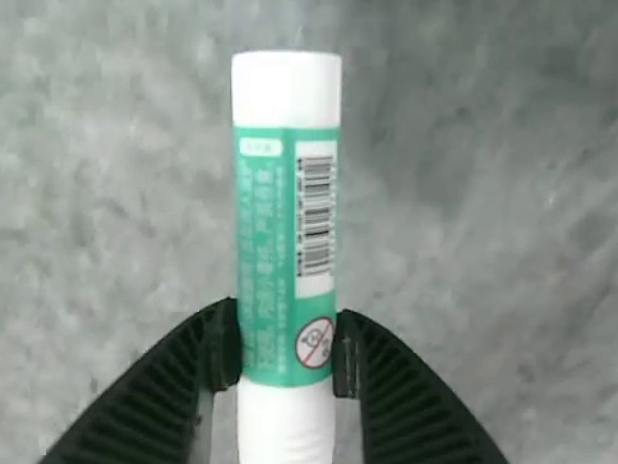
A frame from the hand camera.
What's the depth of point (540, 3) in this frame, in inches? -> 5.2 inches.
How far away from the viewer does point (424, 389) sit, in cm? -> 10.4 centimeters.
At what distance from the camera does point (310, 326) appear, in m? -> 0.120 meters.
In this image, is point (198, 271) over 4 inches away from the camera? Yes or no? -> Yes.
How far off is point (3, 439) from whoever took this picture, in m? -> 0.227 meters.
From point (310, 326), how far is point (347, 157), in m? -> 0.054 meters.
